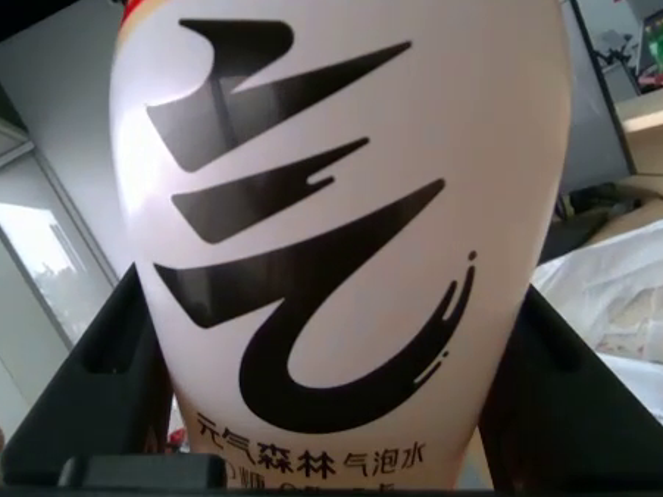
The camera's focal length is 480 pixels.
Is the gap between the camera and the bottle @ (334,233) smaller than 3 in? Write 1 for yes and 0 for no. 1
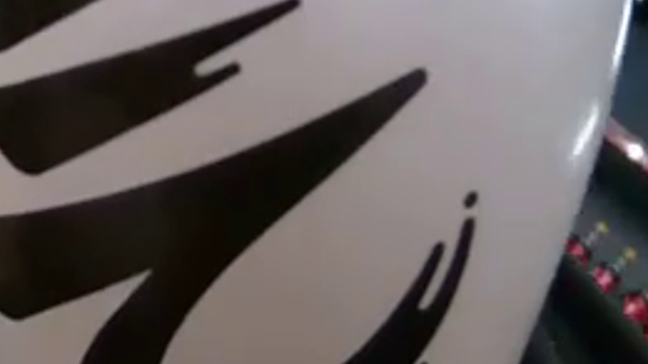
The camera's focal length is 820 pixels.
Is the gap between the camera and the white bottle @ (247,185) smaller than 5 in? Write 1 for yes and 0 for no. 1
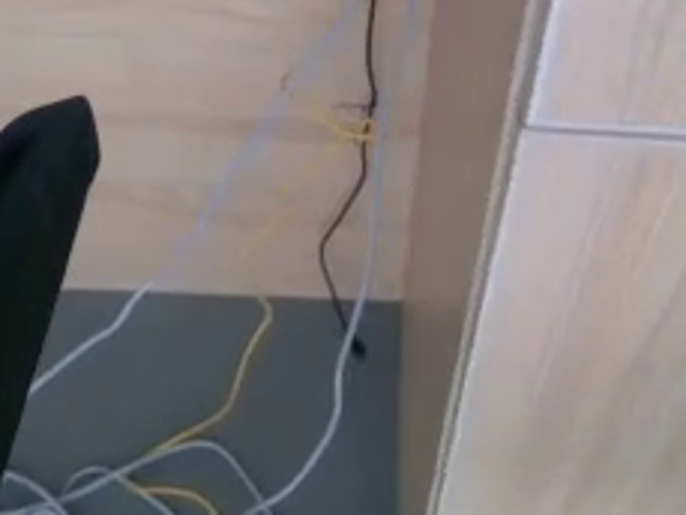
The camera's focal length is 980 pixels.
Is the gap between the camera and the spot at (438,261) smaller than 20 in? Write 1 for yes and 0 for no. 0
